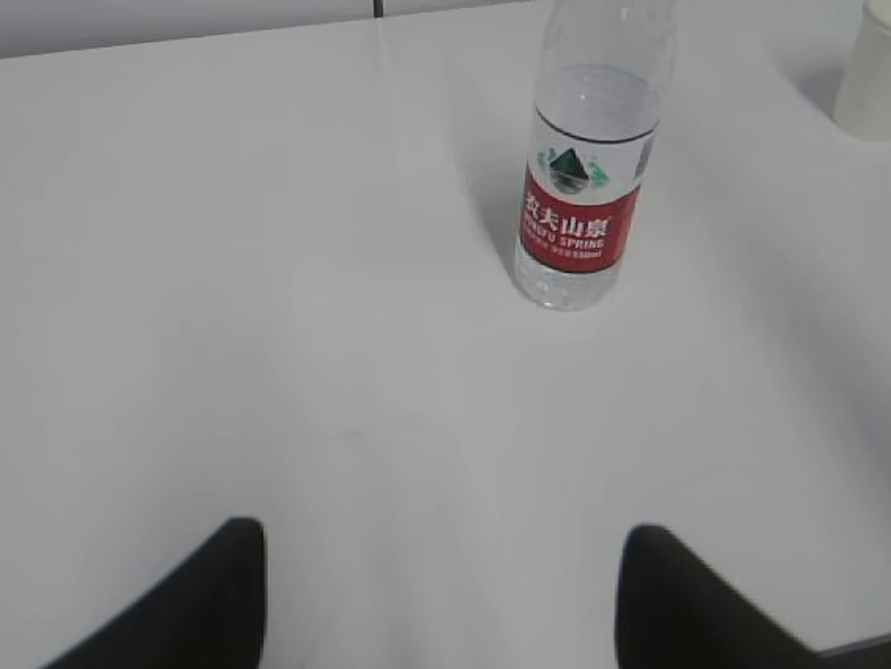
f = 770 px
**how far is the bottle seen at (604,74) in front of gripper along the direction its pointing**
25.6 cm

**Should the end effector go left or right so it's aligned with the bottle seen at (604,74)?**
right

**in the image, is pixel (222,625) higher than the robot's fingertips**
no

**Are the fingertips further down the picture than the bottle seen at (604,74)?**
yes

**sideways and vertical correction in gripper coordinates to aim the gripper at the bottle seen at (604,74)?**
6.9 cm right, 6.4 cm up

